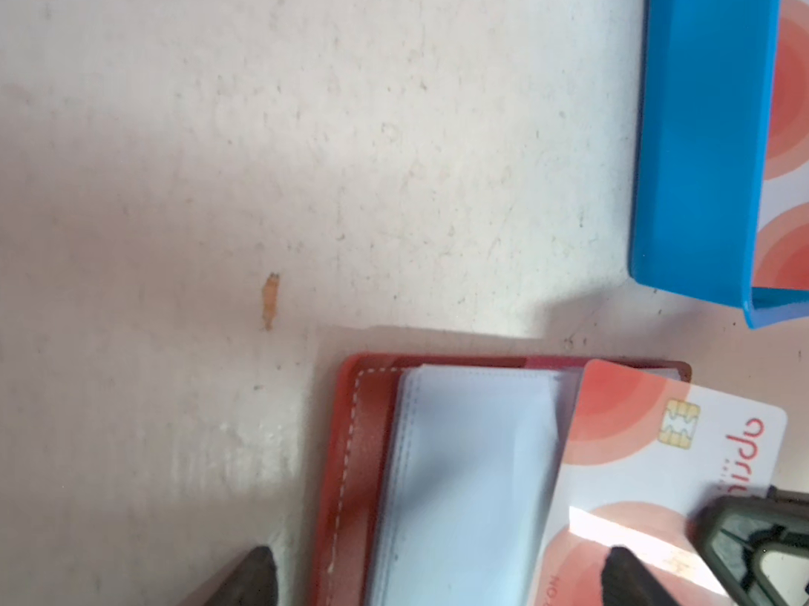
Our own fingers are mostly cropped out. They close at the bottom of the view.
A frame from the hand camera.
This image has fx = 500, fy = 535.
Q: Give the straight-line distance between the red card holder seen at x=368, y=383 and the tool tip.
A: 0.038 m
